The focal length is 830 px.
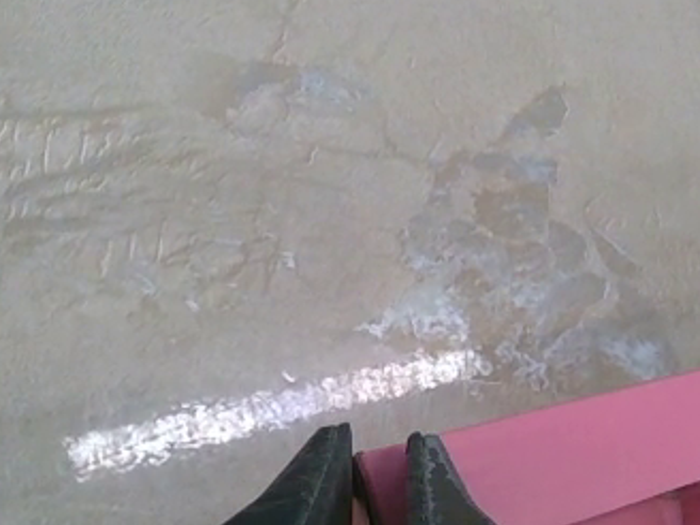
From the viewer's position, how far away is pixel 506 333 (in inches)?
9.99

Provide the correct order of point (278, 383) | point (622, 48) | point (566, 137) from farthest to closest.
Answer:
point (622, 48), point (566, 137), point (278, 383)

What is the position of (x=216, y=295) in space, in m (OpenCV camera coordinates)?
(-0.036, 0.009, 0.230)

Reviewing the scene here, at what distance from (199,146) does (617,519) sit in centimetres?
16.4

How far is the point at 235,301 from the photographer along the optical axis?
0.231 m

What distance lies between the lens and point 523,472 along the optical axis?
0.499 feet

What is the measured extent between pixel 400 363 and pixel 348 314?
20 millimetres

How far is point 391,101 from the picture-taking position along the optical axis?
268 millimetres

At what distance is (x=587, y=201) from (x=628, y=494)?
0.471 ft

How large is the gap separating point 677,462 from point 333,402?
0.098 m

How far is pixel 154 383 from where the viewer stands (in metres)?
0.217

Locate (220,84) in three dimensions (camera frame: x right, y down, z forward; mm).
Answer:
(-37, -52, 251)

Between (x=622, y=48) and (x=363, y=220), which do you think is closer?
(x=363, y=220)

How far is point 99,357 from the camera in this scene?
0.215 metres

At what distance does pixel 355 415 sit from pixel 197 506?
4.9cm

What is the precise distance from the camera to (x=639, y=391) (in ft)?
0.552

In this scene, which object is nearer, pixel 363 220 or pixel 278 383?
pixel 278 383

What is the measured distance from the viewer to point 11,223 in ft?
0.721

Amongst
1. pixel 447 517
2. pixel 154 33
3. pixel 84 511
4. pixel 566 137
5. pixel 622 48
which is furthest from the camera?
pixel 622 48

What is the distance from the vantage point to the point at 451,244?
10.15 inches

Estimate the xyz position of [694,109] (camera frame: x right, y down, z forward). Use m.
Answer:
(0.132, -0.058, 0.310)

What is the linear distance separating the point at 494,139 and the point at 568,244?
4.3 cm

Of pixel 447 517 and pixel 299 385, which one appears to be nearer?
pixel 447 517
